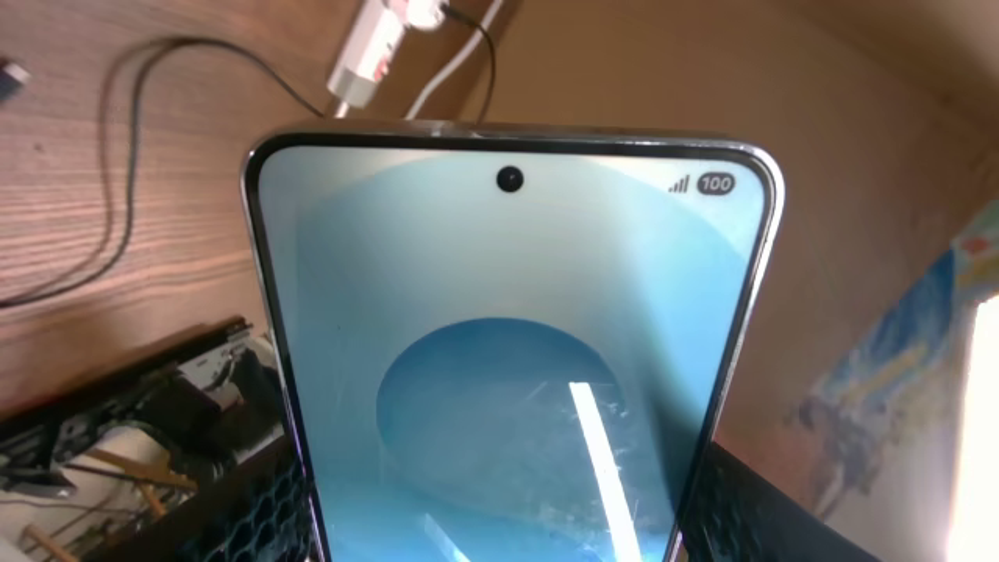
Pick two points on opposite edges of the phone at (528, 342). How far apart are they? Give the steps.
Actual size ≈ 7.3 cm
Edges: (275, 342), (739, 342)
Size in the image = 739 - 275 = 464 px
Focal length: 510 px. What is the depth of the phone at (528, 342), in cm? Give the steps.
Depth = focal length · actual size / size in the image = 510 · 7.3 / 464 = 8.0 cm
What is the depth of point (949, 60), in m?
0.69
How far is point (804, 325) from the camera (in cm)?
85.8
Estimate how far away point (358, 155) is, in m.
0.07
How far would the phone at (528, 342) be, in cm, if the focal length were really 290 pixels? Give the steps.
Depth = focal length · actual size / size in the image = 290 · 7.3 / 464 = 4.6 cm
